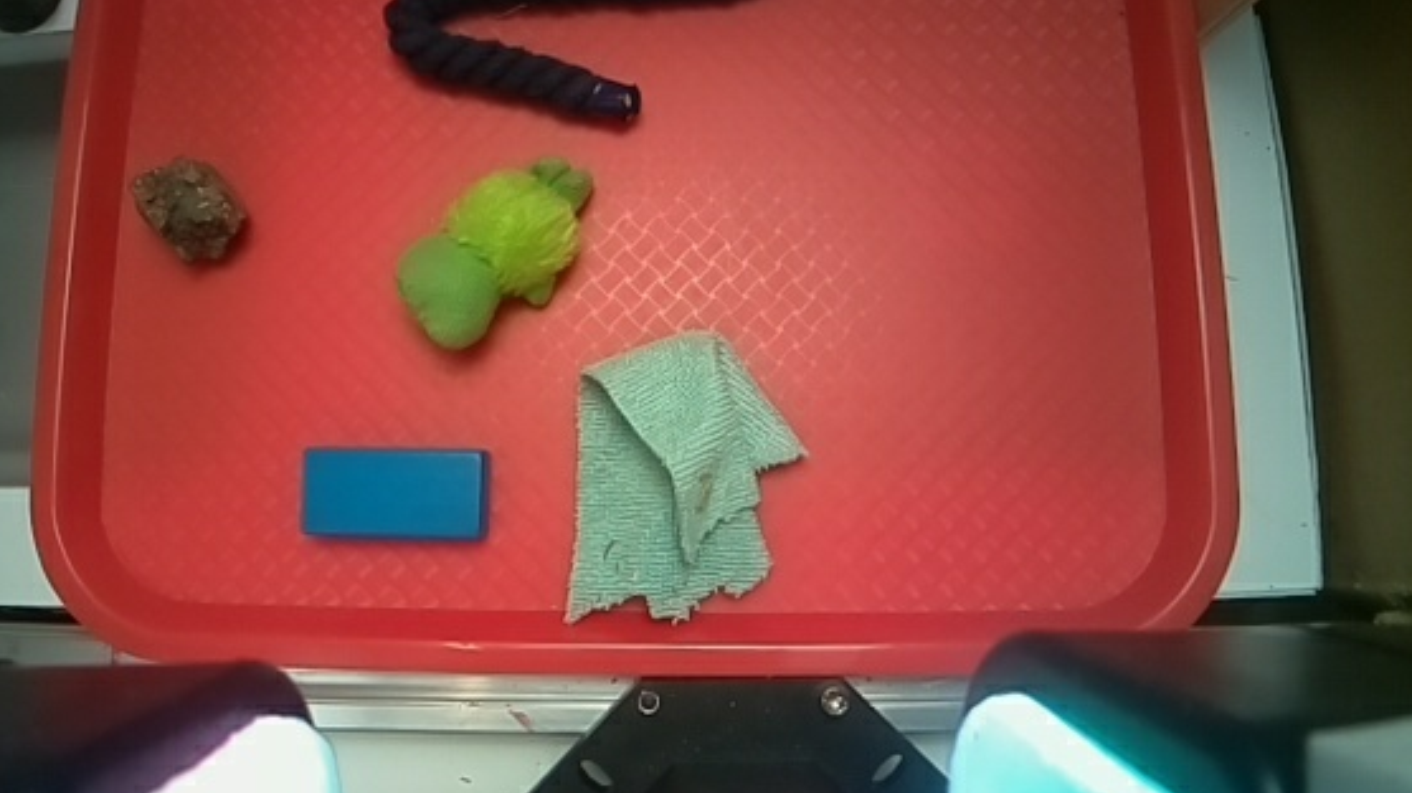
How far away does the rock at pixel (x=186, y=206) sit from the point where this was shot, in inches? roughly 11.2 inches
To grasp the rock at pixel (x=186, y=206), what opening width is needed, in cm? roughly 3.7 centimetres
